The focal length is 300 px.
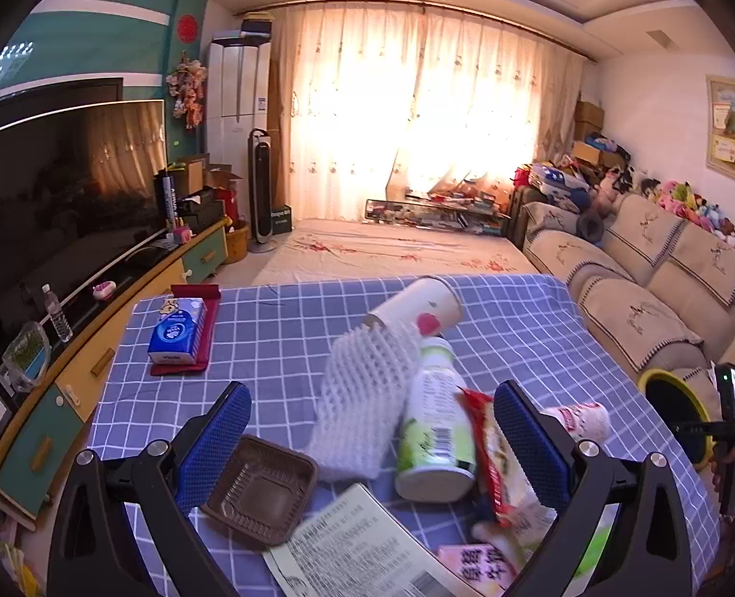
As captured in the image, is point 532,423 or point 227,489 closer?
point 532,423

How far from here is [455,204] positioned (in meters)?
2.421

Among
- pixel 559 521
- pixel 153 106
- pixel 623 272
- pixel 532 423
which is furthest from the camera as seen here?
pixel 623 272

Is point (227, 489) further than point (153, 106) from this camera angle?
No

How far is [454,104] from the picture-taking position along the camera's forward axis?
85.25 inches

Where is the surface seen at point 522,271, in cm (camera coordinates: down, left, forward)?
(-18.7, -104.9, 182.0)

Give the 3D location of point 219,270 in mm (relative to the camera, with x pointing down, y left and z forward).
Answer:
(-199, 1048, 1920)

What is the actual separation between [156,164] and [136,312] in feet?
5.409

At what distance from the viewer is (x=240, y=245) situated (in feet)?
6.731

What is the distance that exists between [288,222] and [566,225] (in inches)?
89.02

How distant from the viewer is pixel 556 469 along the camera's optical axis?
0.058 m

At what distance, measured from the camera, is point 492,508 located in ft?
0.468

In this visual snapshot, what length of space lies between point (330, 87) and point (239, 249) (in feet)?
5.348

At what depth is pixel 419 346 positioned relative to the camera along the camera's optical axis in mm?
251

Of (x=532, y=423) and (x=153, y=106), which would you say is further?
(x=153, y=106)

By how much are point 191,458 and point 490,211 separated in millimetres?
2703

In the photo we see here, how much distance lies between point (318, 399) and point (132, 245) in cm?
168.5

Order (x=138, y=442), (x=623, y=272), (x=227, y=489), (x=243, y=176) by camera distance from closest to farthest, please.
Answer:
1. (x=227, y=489)
2. (x=138, y=442)
3. (x=623, y=272)
4. (x=243, y=176)

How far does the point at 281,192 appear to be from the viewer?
98.57 inches

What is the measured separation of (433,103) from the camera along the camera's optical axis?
2.182m

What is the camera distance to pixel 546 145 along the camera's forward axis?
7.344ft

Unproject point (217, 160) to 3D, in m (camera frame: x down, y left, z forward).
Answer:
(-1.090, 1.171, 1.942)

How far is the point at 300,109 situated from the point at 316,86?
0.268m
